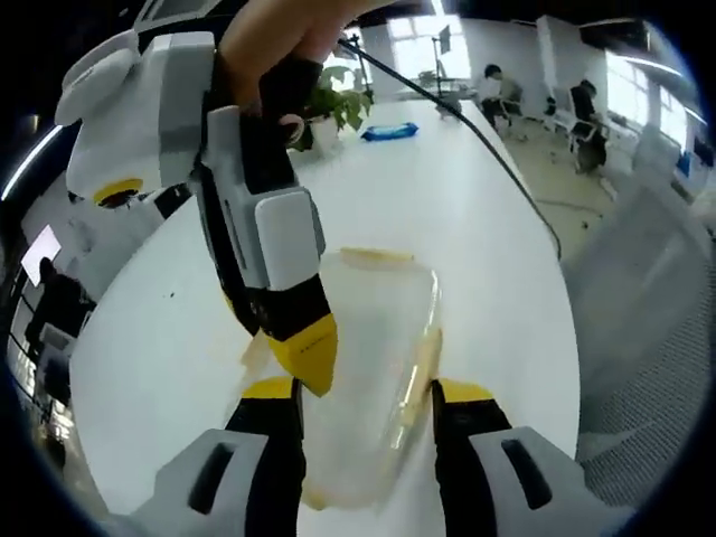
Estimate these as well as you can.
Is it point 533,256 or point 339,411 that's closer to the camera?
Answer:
point 339,411
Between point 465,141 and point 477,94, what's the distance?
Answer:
376.7cm
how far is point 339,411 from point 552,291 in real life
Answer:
24.8cm
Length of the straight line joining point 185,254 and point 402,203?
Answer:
49.1cm
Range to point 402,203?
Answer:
37.5cm
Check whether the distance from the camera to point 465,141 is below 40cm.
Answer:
no
